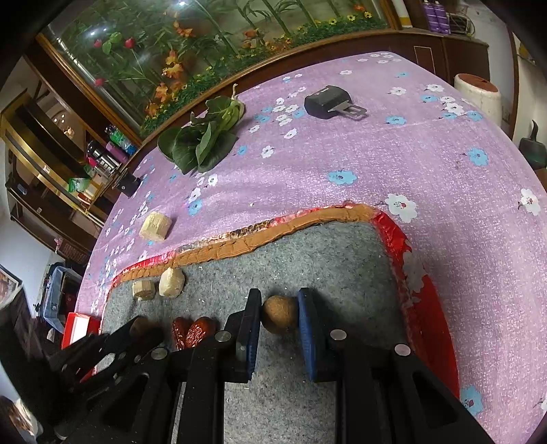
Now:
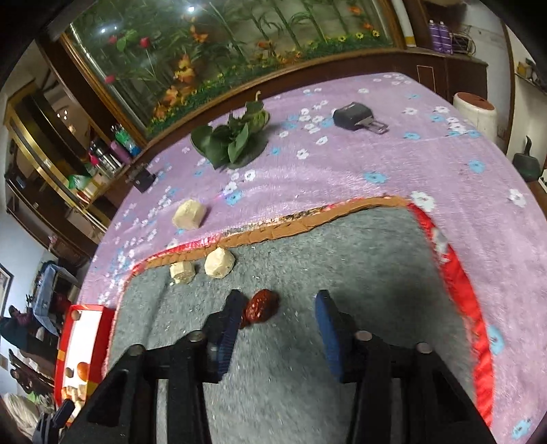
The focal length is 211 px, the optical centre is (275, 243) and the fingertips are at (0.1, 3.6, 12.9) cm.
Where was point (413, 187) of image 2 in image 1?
[390, 188]
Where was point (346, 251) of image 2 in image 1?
[291, 279]
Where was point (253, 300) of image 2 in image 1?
[193, 328]
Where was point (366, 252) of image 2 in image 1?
[313, 283]
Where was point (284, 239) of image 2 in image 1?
[228, 259]
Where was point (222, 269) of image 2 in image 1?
[172, 291]
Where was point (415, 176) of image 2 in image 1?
[395, 172]
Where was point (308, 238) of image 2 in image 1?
[251, 260]
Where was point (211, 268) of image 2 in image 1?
[162, 289]
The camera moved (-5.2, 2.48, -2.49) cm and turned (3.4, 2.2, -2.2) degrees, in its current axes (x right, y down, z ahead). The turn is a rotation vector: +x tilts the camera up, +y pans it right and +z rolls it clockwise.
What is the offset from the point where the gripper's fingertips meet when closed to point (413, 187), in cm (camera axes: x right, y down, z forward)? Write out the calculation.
Match in image 1: (390, 188)
Lens distortion: too large to triangulate
Depth ≈ 16.9 cm
Right of the camera ≈ 13.5 cm
Down from the camera ≈ -5.4 cm
Offset = (right, down, depth) − fingertips = (13.5, -5.4, 16.9) − (0.1, 3.6, 12.9) = (13.4, -9.0, 4.0) cm
Between the fingers? no
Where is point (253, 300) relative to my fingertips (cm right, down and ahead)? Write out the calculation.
Match in image 1: (193, 328)
Lens distortion: too large to triangulate
Depth ≈ 15.4 cm
Right of the camera ≈ -1.6 cm
Down from the camera ≈ 4.4 cm
Offset = (right, down, depth) − fingertips = (-1.6, 4.4, 15.4) − (0.1, 3.6, 12.9) = (-1.7, 0.8, 2.5) cm
Between the fingers? no
